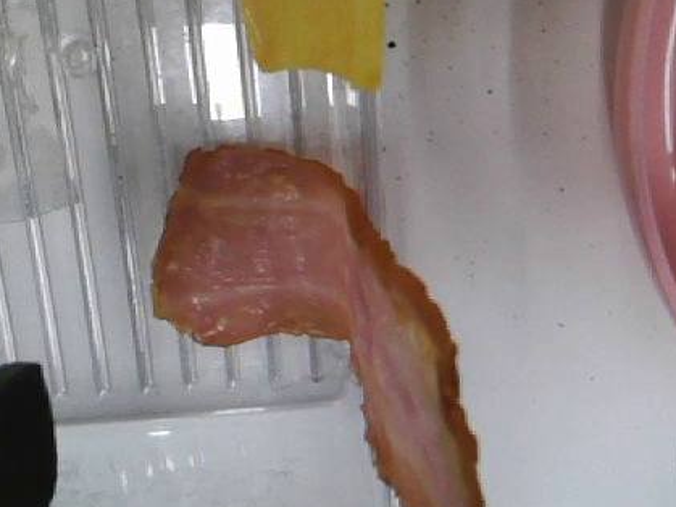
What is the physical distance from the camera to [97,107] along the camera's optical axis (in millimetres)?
189

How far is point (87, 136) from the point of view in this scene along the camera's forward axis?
19.1cm

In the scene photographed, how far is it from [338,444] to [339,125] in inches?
3.39

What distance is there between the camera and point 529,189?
198 millimetres

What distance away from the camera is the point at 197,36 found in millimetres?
184

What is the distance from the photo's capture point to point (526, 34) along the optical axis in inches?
7.34

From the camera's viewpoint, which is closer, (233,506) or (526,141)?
(526,141)

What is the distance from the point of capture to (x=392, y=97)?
7.49 inches

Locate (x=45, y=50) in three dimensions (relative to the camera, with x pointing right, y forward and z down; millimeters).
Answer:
(-67, 185, -47)

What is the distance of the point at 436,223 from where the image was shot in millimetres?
200

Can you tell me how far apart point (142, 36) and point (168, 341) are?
0.076 m

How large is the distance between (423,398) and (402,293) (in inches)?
0.63

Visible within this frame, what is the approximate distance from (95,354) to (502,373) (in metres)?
0.105

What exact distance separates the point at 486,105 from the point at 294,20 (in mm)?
54

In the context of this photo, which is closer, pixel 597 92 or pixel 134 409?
pixel 597 92

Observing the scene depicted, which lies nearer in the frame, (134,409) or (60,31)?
(60,31)

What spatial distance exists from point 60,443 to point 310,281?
0.080m

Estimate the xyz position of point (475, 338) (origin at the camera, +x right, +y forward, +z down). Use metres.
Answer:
(0.036, 0.209, 0.022)

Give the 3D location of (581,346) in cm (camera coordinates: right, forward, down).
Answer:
(6.4, 21.1, 2.4)

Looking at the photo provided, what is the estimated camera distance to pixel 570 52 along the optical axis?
0.188 meters

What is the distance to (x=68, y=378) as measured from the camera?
0.210m
